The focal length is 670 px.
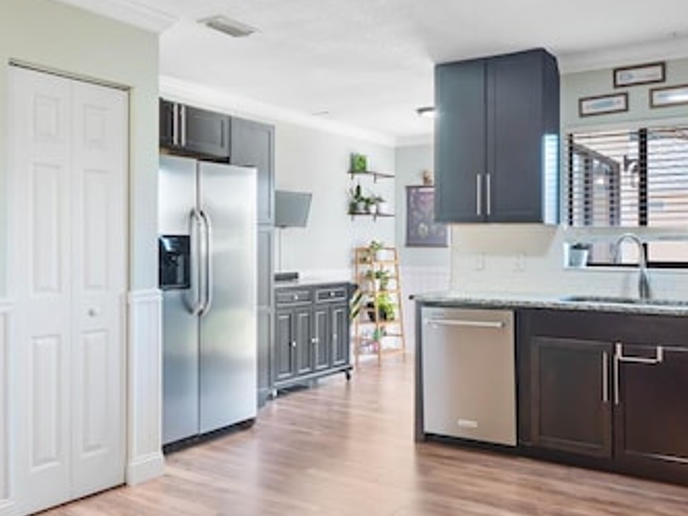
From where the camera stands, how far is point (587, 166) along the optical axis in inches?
161

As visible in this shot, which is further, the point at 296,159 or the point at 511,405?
the point at 296,159

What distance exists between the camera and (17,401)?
3112 mm

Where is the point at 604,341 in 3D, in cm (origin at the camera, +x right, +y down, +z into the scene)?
(139, 44, 343)

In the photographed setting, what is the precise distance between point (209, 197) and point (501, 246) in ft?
6.26

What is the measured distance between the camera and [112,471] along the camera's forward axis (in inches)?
137

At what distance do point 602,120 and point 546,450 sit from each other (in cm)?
204

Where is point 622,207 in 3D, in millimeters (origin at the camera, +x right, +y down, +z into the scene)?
(1710, -310, 3941)

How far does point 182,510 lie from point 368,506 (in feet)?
2.80

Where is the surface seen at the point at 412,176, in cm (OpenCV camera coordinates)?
(82, -95, 778)

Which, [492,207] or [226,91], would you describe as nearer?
[492,207]

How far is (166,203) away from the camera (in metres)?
4.06

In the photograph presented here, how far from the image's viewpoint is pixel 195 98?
18.0 feet

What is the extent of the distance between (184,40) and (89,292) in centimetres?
167

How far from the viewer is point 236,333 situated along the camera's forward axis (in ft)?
14.8

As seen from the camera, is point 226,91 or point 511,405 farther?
point 226,91

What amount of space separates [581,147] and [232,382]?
272cm

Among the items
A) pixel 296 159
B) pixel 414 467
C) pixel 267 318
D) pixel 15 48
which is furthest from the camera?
pixel 296 159

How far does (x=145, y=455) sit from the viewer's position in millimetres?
3602

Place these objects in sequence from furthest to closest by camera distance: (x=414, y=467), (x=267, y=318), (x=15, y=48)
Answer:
(x=267, y=318) → (x=414, y=467) → (x=15, y=48)

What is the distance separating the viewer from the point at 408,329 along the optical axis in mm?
7882

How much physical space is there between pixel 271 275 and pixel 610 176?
2.56 meters

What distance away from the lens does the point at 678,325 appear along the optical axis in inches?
126
